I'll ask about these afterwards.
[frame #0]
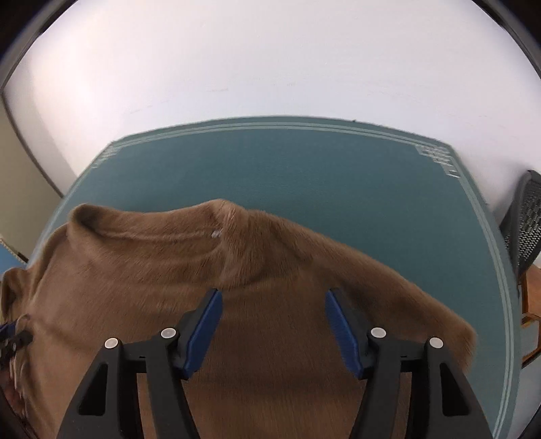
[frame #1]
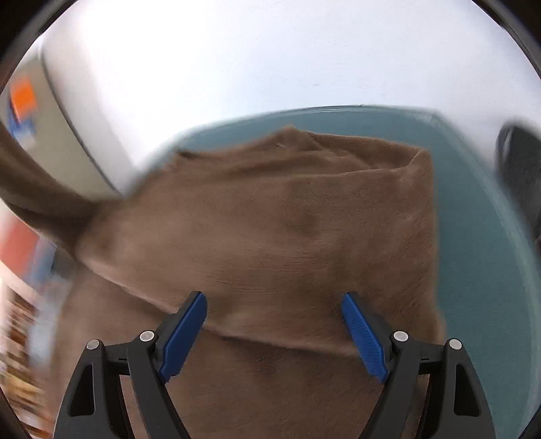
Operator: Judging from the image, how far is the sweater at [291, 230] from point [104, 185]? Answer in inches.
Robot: 45.4
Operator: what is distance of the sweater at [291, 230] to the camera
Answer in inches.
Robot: 6.4
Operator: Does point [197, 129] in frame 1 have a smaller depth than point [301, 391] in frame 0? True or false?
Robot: false
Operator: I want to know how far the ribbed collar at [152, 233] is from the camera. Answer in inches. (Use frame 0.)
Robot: 7.2
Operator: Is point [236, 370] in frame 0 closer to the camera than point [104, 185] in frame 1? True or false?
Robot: true
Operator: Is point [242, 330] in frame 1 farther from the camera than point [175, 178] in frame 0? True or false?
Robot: false
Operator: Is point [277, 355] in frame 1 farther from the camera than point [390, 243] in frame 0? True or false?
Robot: false
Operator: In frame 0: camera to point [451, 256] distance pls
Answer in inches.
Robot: 6.6
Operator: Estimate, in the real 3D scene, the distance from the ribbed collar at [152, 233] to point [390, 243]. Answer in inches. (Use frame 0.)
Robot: 9.4
